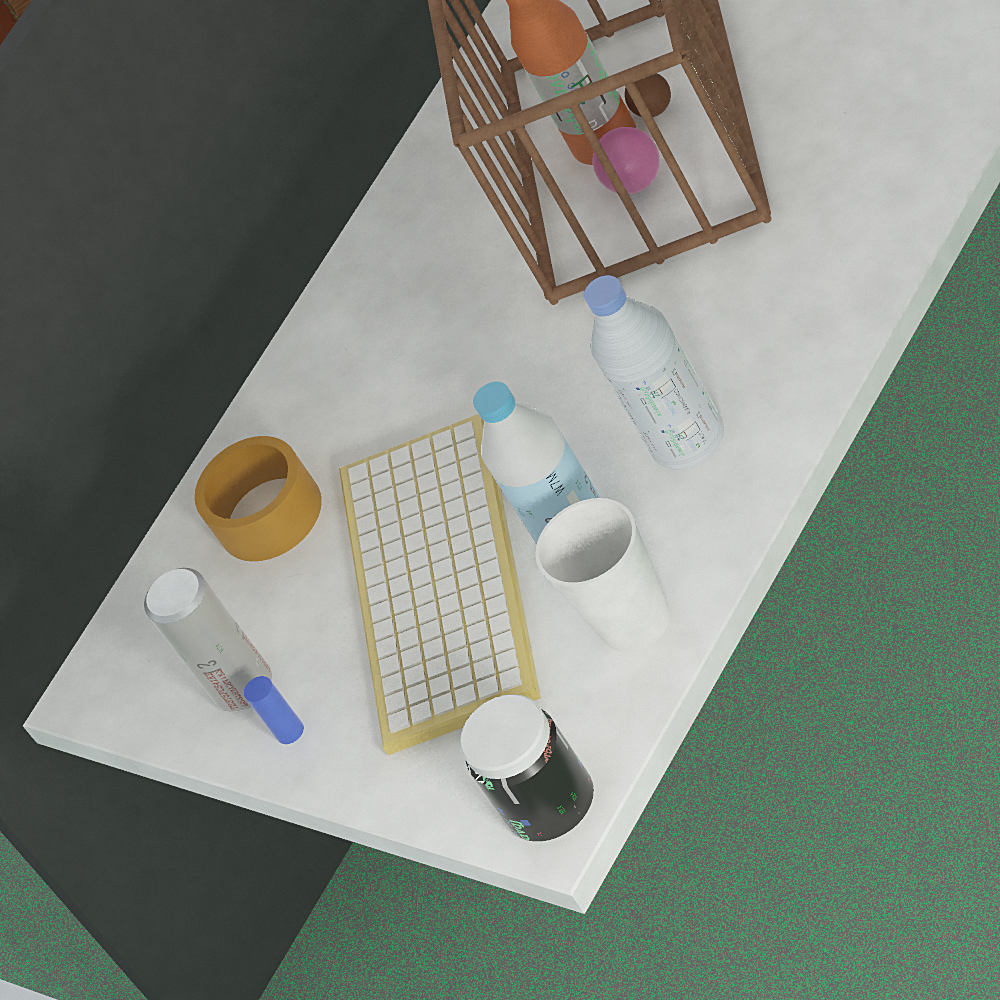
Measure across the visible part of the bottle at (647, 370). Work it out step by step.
Physical size ≈ 6.2 cm
Opposite edges: (614, 390), (683, 350)
Size in pixels = sqrt((683 - 614)^2 + (390 - 350)^2) = 80 px
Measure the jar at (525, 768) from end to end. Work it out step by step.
Physical size ≈ 11.7 cm
Opposite edges: (483, 704), (568, 831)
Size in pixels = sqrt((568 - 483)^2 + (831 - 704)^2) = 153 px
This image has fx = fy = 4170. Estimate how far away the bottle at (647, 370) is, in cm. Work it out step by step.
Distance from the camera = focal length * physical size / size in pixels = 4170 * 6.2 / 80 = 323.2 cm
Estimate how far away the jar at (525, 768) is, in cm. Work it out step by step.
Distance from the camera = focal length * physical size / size in pixels = 4170 * 11.7 / 153 = 318.9 cm
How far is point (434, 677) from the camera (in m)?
3.27
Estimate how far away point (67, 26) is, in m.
3.51
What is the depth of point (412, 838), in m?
3.20
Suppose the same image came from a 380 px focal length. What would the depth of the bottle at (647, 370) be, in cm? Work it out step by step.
Distance from the camera = focal length * physical size / size in pixels = 380 * 6.2 / 80 = 29.4 cm
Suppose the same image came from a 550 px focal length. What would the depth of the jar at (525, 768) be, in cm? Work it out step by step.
Distance from the camera = focal length * physical size / size in pixels = 550 * 11.7 / 153 = 42.1 cm
